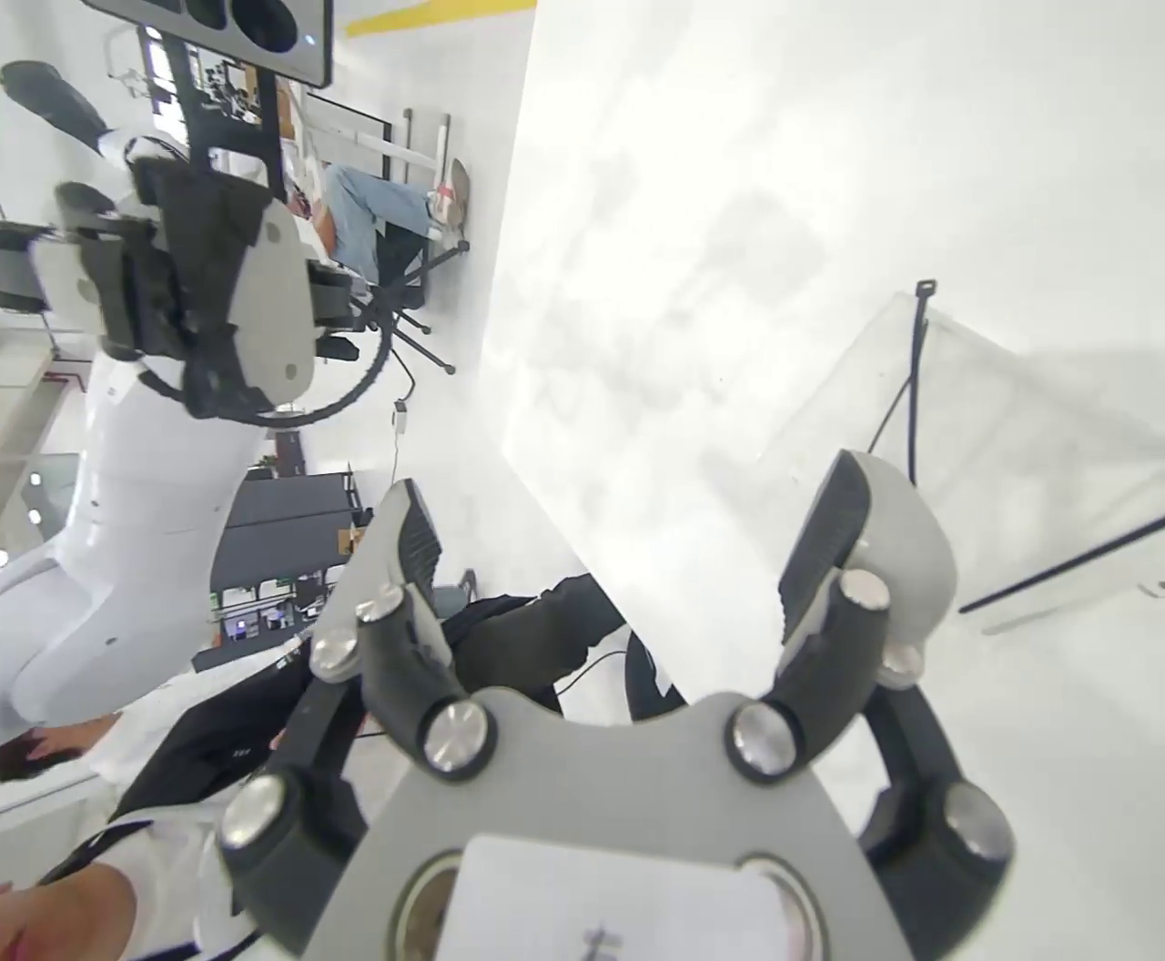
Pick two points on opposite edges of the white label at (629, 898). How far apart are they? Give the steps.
Real span ≈ 3.7 cm
Opposite edges: (452, 898), (778, 898)
Apparent span = 778 − 452 = 326 px
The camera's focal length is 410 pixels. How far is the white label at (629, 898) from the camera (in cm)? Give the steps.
Distance from the camera = focal length × real span / apparent span = 410 × 3.7 / 326 = 4.7 cm
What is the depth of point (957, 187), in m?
0.144
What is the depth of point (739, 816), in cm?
5.4
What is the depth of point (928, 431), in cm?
15.4
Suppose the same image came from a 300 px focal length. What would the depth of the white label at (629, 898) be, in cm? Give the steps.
Distance from the camera = focal length × real span / apparent span = 300 × 3.7 / 326 = 3.4 cm
